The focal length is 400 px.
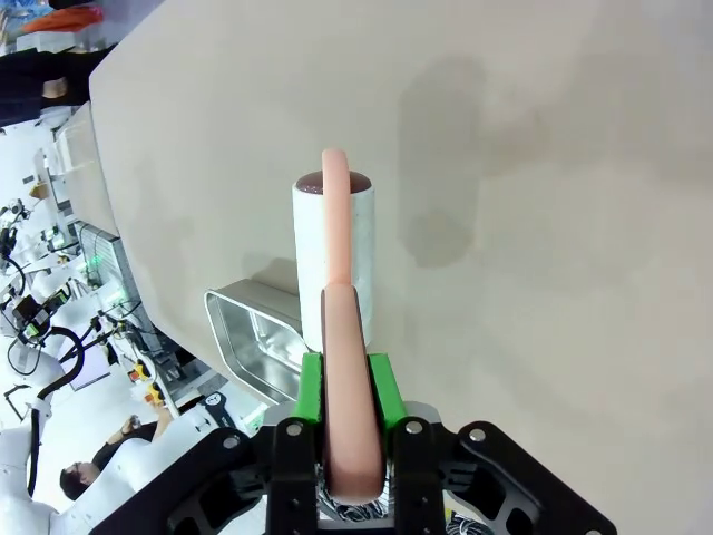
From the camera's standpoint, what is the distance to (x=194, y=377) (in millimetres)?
2160

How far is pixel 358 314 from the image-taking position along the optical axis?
0.546ft

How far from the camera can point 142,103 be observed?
1.647 feet

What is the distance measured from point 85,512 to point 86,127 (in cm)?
142.7

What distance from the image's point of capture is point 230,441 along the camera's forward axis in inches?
3.89

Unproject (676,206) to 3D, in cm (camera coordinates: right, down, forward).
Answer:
(17.2, -3.7, 16.8)

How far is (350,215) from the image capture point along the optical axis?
176mm

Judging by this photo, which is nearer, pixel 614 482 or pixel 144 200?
pixel 614 482

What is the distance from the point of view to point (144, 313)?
1.726 meters

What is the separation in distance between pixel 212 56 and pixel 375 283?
0.955ft

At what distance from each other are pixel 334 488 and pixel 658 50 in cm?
24.0

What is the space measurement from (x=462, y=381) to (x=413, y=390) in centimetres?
5.8

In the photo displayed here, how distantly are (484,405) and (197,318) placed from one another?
1.644ft

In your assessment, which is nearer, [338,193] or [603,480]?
[338,193]

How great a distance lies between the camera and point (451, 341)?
30.9cm

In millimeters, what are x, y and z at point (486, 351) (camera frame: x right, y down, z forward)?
(96, 58, 291)

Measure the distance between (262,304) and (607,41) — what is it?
1.186 ft

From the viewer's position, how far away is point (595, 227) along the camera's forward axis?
206mm

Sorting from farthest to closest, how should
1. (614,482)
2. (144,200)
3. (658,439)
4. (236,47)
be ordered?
(144,200)
(236,47)
(614,482)
(658,439)

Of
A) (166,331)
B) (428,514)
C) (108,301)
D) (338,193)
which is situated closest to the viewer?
(428,514)

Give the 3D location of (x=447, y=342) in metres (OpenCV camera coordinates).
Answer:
(0.071, 0.054, 0.313)

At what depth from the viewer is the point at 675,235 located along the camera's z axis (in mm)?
174

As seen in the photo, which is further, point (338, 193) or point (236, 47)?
point (236, 47)
